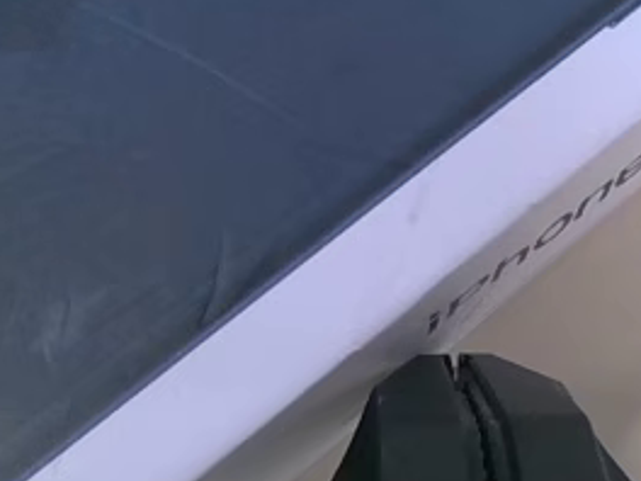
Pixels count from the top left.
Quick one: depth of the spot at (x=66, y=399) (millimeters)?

approximately 84 millimeters

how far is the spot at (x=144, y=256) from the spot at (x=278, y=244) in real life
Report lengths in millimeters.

approximately 12 millimeters

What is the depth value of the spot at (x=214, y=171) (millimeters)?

approximately 91 millimeters

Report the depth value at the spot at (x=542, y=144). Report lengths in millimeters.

approximately 85 millimeters

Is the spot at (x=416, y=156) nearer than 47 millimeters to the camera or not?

no

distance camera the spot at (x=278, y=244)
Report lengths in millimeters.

approximately 89 millimeters

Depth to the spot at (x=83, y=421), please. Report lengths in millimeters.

approximately 83 millimeters

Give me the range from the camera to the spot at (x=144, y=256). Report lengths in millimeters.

approximately 89 millimeters

